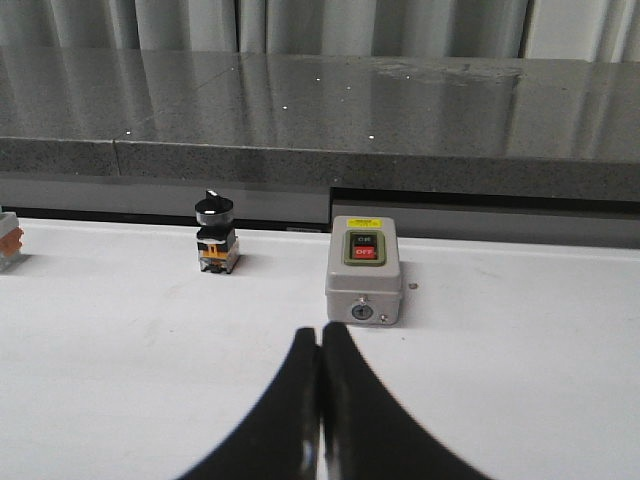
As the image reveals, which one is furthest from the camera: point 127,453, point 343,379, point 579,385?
point 579,385

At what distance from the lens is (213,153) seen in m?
0.499

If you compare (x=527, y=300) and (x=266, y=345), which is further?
(x=527, y=300)

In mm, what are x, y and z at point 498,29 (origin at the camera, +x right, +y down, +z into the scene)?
(373, -408, 1020)

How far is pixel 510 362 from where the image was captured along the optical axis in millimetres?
364

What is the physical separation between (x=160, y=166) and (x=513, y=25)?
2.685 feet

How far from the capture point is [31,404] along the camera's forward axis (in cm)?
32.7

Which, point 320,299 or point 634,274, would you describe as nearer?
point 320,299

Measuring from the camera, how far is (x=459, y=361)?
14.38 inches

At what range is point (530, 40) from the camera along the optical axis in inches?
39.41

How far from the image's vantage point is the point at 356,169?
0.491m

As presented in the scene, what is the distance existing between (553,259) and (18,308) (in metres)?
0.493

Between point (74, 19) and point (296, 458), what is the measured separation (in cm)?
125.7

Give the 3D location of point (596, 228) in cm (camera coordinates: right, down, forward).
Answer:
(28.7, 0.0, 51.0)

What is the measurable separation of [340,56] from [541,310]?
0.733 metres

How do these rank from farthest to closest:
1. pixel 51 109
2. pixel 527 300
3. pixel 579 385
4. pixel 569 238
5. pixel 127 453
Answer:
pixel 51 109 > pixel 569 238 > pixel 527 300 > pixel 579 385 > pixel 127 453

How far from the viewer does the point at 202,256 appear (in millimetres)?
459

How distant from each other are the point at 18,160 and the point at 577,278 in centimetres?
57.4

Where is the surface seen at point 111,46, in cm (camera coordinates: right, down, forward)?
(-47.1, -41.7, 113.9)

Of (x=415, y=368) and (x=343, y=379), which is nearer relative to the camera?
(x=343, y=379)

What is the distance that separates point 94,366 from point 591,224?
1.565 feet

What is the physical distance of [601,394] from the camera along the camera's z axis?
0.337 metres

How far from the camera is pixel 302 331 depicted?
0.108 meters
